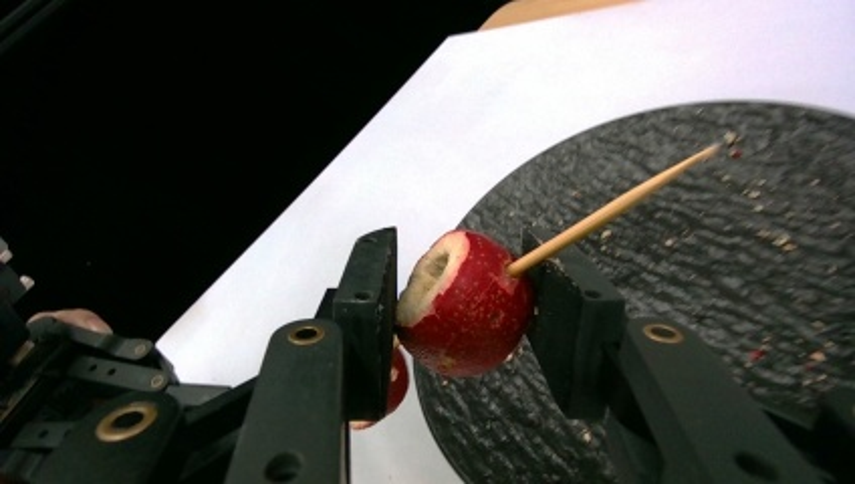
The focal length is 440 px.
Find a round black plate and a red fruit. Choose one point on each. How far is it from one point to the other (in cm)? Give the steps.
Round black plate: pixel (724, 257), depth ≈ 17.3 cm
Red fruit: pixel (464, 305), depth ≈ 8.4 cm
Offset across the image ≈ 11.1 cm
Depth offset = 17.3 - 8.4 = 8.9 cm
Total distance = √(offset across the image² + depth offset²) = √(11.1² + 8.9²) = 14.2 cm
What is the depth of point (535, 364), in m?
0.192
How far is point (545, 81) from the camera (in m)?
0.363
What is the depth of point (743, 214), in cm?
17.8
